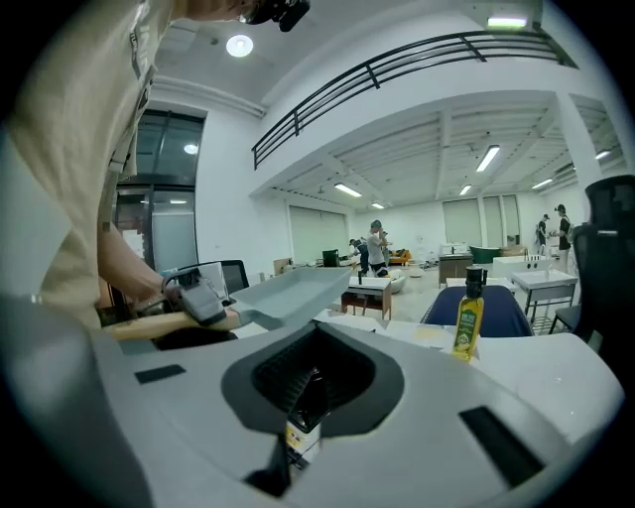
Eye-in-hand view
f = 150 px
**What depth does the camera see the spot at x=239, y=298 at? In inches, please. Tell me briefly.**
The distance between the lens and the spot at x=239, y=298 is 10.7 in.

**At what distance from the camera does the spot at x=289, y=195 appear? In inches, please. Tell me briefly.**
Seen from the camera, the spot at x=289, y=195 lies at a depth of 163.1 in.

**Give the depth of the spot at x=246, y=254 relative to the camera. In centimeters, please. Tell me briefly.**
The depth of the spot at x=246, y=254 is 322.6 cm.

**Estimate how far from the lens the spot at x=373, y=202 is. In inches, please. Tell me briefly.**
From where the picture was taken, the spot at x=373, y=202 is about 206.0 in away.

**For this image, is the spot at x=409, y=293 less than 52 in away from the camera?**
No

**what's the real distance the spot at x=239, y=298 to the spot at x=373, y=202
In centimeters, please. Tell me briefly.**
The straight-line distance between the spot at x=239, y=298 and the spot at x=373, y=202 is 575.6 cm.

